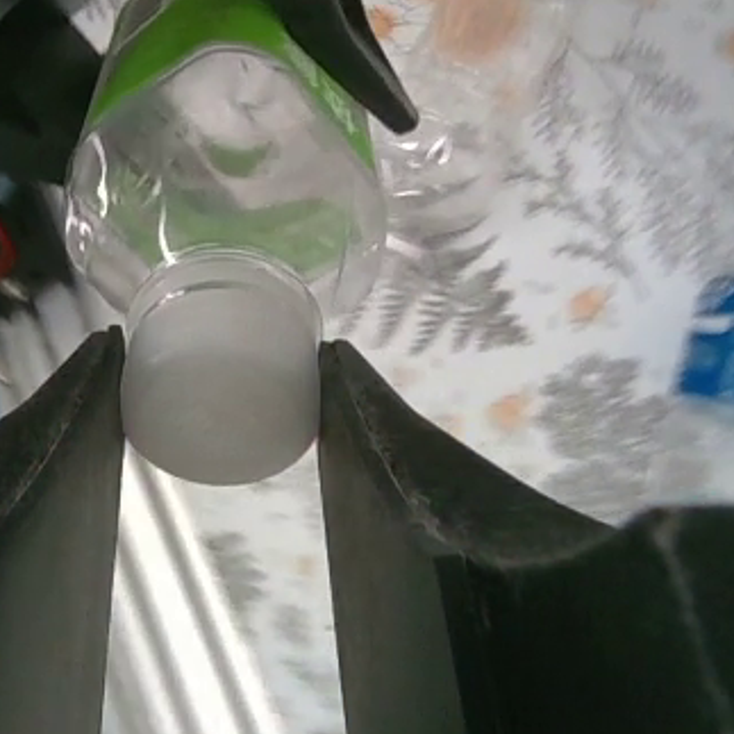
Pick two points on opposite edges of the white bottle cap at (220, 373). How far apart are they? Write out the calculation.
Actual span ≈ 3.7 cm
Opposite edges: (220, 255), (220, 485)
Span in the image = 485 − 255 = 230 px
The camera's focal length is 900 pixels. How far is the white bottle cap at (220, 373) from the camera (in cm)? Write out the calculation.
Distance from the camera = focal length × actual span ÷ span in the image = 900 × 3.7 ÷ 230 = 14.5 cm
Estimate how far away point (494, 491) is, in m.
0.082
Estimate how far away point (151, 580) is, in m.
0.458
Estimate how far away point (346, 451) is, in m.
0.108
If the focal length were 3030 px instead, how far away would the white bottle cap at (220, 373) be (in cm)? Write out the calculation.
Distance from the camera = focal length × actual span ÷ span in the image = 3030 × 3.7 ÷ 230 = 48.7 cm
